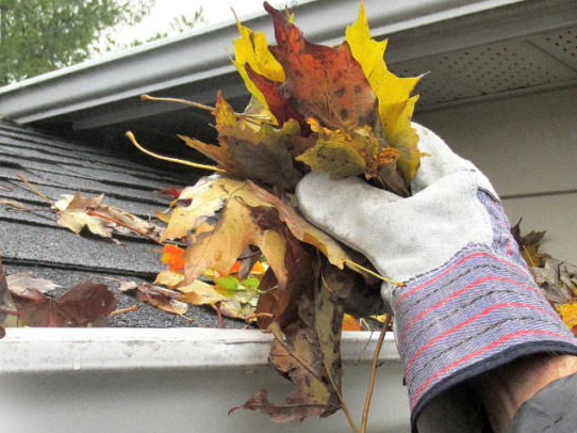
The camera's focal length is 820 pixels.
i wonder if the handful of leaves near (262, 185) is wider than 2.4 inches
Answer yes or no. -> Yes
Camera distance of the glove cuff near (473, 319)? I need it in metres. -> About 0.515 metres
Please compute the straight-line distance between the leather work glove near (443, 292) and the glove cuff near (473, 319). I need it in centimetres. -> About 2.9 centimetres
